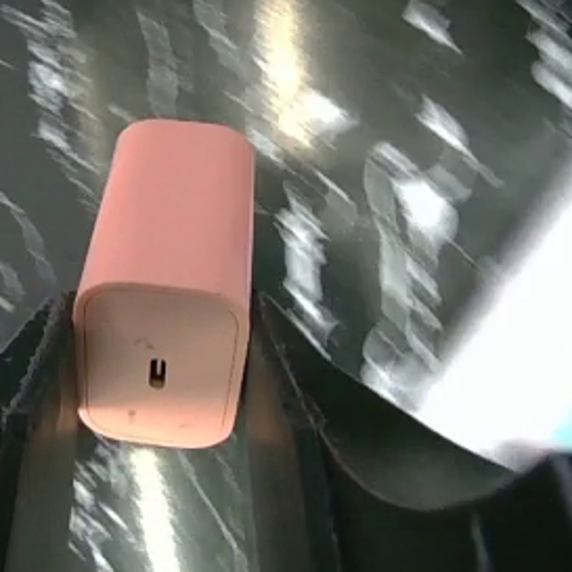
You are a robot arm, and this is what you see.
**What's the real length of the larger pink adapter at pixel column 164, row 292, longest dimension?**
6 centimeters.

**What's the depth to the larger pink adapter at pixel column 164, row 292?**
12 centimeters.

